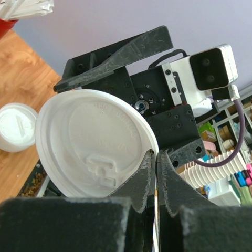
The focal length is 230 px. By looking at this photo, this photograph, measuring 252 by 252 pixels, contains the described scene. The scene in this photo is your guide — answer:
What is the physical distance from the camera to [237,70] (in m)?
0.734

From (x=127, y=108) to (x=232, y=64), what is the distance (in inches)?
5.94

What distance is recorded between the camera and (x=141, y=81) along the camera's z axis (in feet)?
0.821

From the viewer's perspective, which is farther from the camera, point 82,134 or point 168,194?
point 82,134

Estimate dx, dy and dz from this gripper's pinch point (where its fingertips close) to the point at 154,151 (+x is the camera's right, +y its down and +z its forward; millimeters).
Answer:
(-3, -3, -10)

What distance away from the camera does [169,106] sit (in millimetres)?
254

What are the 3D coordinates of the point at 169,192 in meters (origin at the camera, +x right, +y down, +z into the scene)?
(0.016, 0.024, 0.080)

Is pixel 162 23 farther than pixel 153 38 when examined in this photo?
Yes

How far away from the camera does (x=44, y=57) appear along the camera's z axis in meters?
0.784

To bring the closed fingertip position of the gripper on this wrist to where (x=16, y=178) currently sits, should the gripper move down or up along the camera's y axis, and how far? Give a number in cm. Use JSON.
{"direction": "down", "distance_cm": 8.6}

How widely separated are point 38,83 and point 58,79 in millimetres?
90

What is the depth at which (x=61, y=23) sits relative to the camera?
71.5cm

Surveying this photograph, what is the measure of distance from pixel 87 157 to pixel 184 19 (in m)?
0.629

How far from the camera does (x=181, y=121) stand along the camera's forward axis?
24.1cm

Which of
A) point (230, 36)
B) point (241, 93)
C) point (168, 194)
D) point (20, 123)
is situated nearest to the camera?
point (168, 194)

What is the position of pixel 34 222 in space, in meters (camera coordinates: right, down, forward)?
(-0.013, 0.014, 0.034)

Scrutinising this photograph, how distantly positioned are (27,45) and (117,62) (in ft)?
2.001

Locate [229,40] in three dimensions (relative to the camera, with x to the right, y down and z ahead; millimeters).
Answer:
(327, -271, 679)

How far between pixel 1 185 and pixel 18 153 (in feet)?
0.255

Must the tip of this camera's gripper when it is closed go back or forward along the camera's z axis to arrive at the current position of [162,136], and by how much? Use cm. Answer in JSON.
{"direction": "forward", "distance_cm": 9.8}

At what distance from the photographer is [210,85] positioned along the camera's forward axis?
9.33 inches

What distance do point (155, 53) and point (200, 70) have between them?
0.059 metres

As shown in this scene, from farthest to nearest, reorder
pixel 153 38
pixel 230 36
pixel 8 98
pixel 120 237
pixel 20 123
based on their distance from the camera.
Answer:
pixel 230 36
pixel 8 98
pixel 20 123
pixel 153 38
pixel 120 237

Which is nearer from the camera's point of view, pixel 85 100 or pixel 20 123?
pixel 85 100

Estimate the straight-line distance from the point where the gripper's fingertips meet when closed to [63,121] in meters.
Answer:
0.069

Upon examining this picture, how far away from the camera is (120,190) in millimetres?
84

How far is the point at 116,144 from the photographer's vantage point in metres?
0.160
